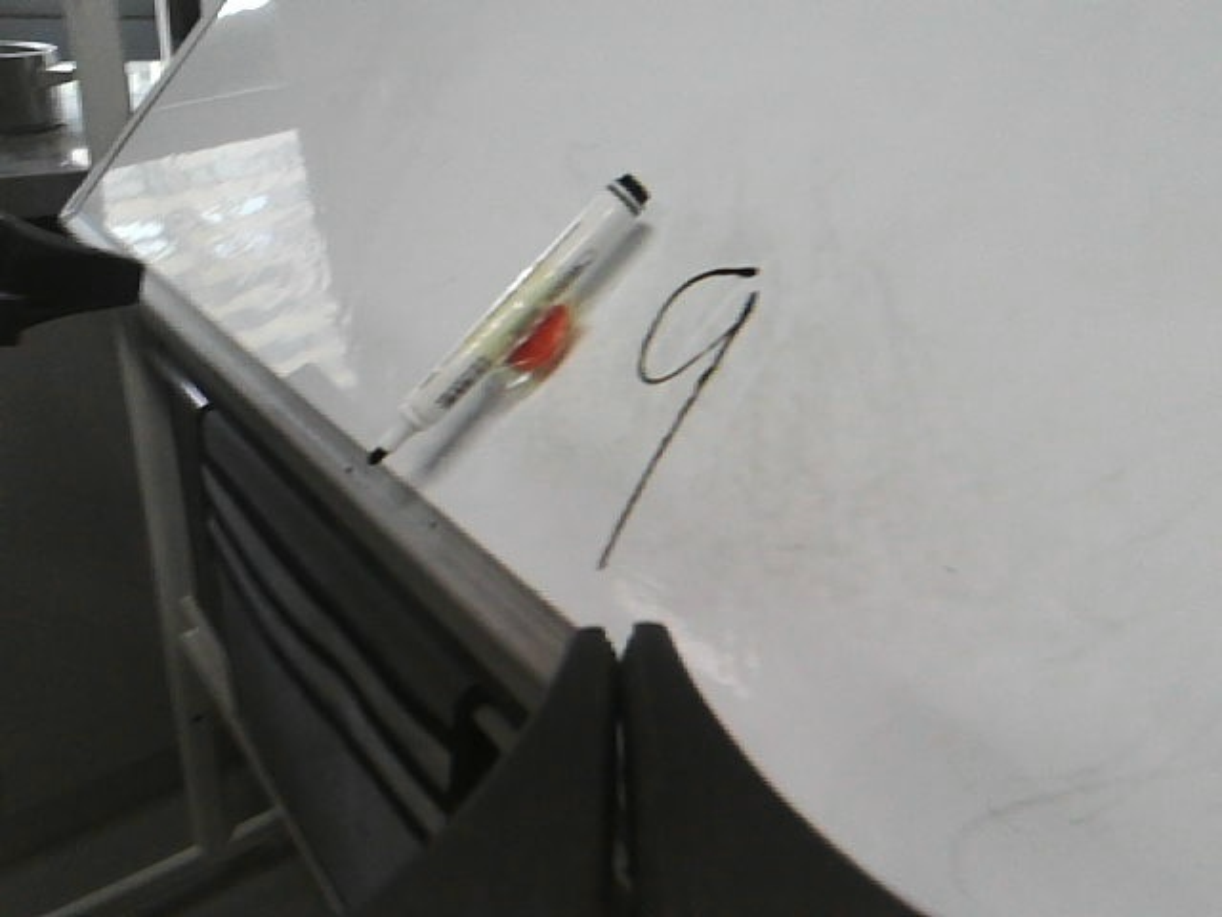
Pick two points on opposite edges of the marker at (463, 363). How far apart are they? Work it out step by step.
True size ≈ 14.0 cm
Edges: (368, 460), (642, 185)
Apparent size = √((642 - 368)² + (460 - 185)²) = 388 px
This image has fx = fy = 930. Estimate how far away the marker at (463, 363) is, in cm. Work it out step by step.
Distance = focal length × true size / apparent size = 930 × 14.0 / 388 = 33.6 cm
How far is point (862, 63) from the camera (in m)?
0.323
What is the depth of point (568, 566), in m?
0.299
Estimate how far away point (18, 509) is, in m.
1.009
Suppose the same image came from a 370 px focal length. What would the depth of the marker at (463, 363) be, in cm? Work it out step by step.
Distance = focal length × true size / apparent size = 370 × 14.0 / 388 = 13.4 cm
